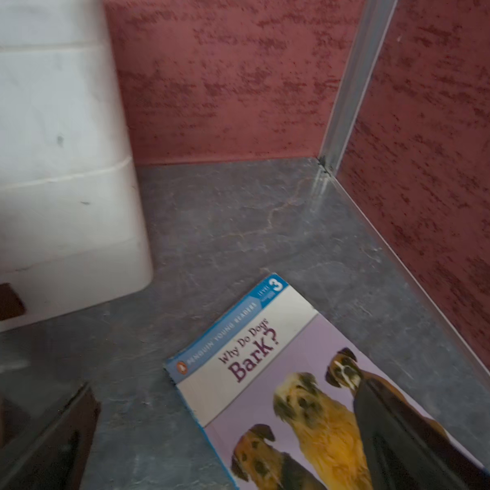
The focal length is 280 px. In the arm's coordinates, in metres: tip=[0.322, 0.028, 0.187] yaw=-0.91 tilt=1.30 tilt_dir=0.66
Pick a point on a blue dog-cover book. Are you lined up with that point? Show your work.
Blue dog-cover book: pixel (269, 375)
Where the gripper would land if lowered vertically: (224, 488)
Error right in the picture ≈ 0.041 m
Error up in the picture ≈ 0.074 m
Picture right, in the arm's axes = (cos(yaw), sin(yaw)) = (cos(-0.91), sin(-0.91)) = (0.614, -0.790)
Picture up, in the arm's axes = (-sin(yaw), cos(yaw)) = (0.790, 0.614)
Move = error right × picture right + error up × picture up = 0.041 × (0.614, -0.790) + 0.074 × (0.790, 0.614) = (0.084, 0.013) m
Target = tip + move = (0.322, 0.028) + (0.084, 0.013) = (0.406, 0.041) m
Distance to move = √(0.084² + 0.013²) = 0.085 m
Lined up (within 0.02 m)? 0.085 ≥ 0.02, so no
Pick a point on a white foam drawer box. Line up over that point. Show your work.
White foam drawer box: pixel (5, 119)
Where the gripper would land if lowered vertically: (224, 488)
Error right in the picture ≈ -0.137 m
Error up in the picture ≈ 0.135 m
Picture right, in the arm's axes = (cos(yaw), sin(yaw)) = (cos(-0.91), sin(-0.91)) = (0.614, -0.790)
Picture up, in the arm's axes = (-sin(yaw), cos(yaw)) = (0.790, 0.614)
Move = error right × picture right + error up × picture up = -0.137 × (0.614, -0.790) + 0.135 × (0.790, 0.614) = (0.023, 0.191) m
Target = tip + move = (0.322, 0.028) + (0.023, 0.191) = (0.345, 0.219) m
Distance to move = √(0.023² + 0.191²) = 0.192 m
Lined up before the move (within 0.02 m)? 0.192 ≥ 0.02, so no
